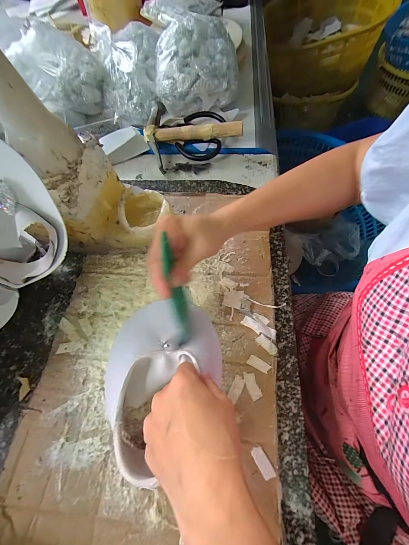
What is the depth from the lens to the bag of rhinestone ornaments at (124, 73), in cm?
50.0
